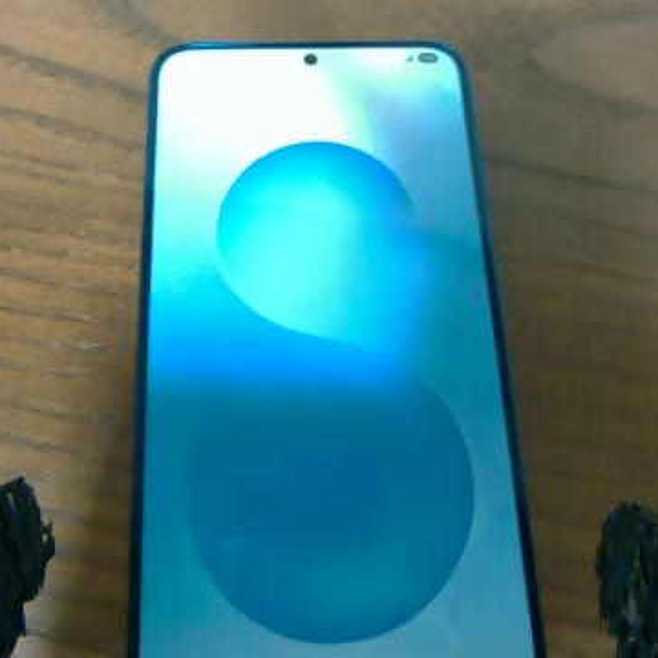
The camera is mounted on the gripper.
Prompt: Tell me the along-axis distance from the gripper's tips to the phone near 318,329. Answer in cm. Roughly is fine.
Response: about 3 cm

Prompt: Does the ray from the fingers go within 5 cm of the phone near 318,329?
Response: yes

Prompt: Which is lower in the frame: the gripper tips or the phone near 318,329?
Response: the gripper tips

